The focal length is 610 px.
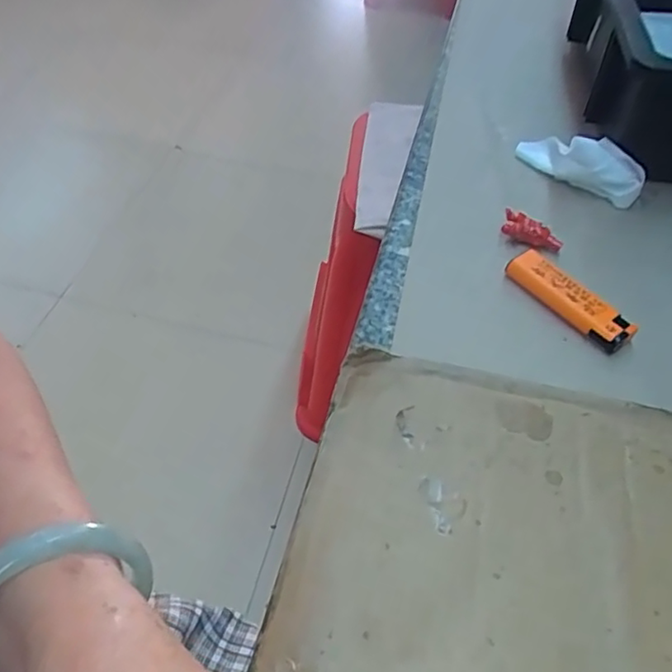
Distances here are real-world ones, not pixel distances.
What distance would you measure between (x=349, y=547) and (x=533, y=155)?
358 mm

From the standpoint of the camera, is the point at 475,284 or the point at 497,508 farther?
the point at 475,284

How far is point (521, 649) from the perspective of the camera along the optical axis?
0.235 meters

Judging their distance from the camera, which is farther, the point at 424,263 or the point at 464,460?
the point at 424,263

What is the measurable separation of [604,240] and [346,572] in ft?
1.157

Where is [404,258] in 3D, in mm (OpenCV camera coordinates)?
(44, -49, 388)

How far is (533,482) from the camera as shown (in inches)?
11.06

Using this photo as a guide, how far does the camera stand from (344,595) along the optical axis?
0.802 ft

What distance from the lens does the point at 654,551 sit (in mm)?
265

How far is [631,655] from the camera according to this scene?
23.7 cm

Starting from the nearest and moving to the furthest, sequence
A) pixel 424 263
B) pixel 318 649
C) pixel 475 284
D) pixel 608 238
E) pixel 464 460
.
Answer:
pixel 318 649 < pixel 464 460 < pixel 608 238 < pixel 475 284 < pixel 424 263

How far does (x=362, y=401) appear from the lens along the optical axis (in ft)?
0.991

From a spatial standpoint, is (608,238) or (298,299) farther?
(298,299)

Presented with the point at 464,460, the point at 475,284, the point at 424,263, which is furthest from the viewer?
the point at 424,263

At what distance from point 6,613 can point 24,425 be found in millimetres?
86

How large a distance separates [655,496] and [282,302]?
1697 millimetres

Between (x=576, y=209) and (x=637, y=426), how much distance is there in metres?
0.222

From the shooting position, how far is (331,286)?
106.9 centimetres

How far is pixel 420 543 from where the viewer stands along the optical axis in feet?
0.858

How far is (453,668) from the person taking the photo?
230mm

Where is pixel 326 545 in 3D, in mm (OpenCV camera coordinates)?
(-4, 89, 258)

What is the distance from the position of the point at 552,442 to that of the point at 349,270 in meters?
0.742

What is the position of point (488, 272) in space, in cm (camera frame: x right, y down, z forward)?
(37.1, -15.4, 148.0)
